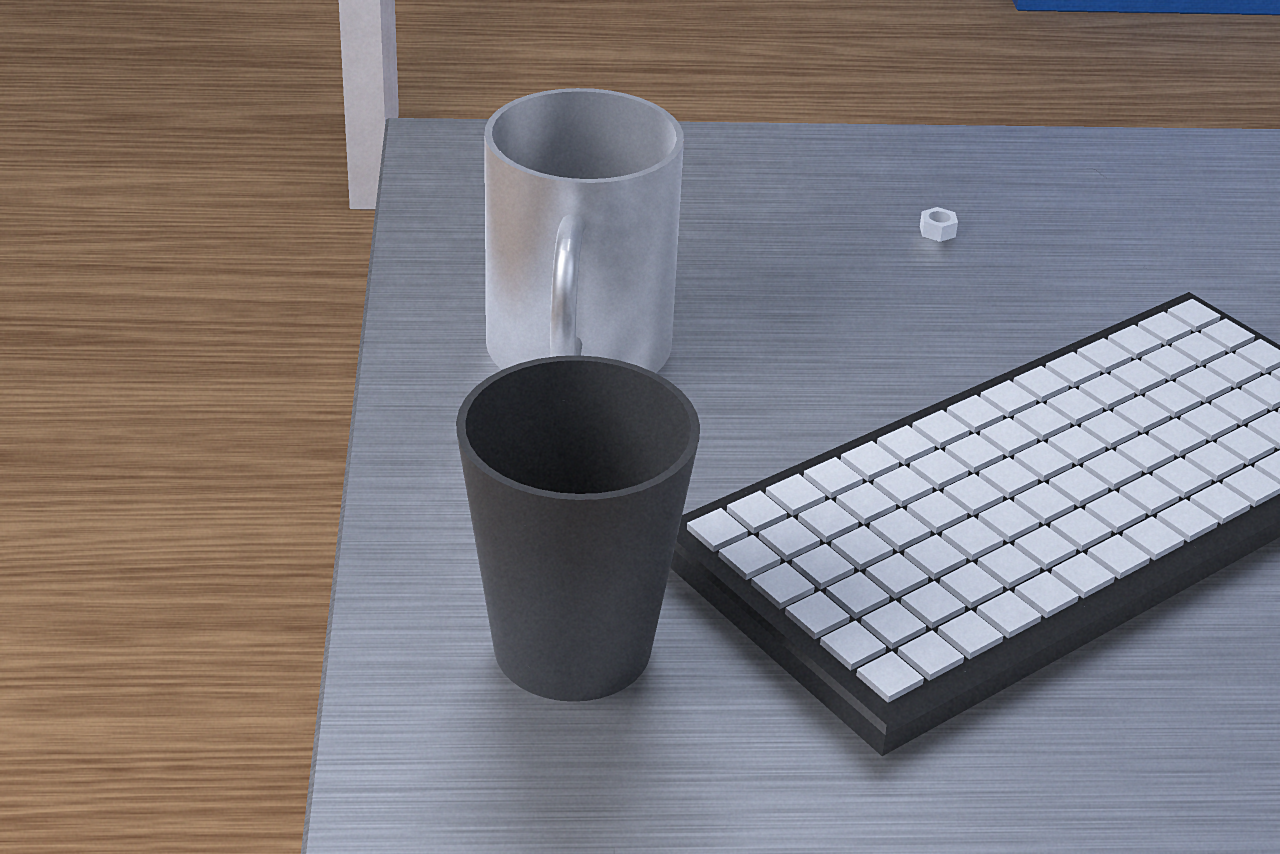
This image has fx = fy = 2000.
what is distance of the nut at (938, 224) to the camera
Roughly 94.1 cm

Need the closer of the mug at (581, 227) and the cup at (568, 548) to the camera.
The cup

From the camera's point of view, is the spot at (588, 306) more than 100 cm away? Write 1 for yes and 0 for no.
0

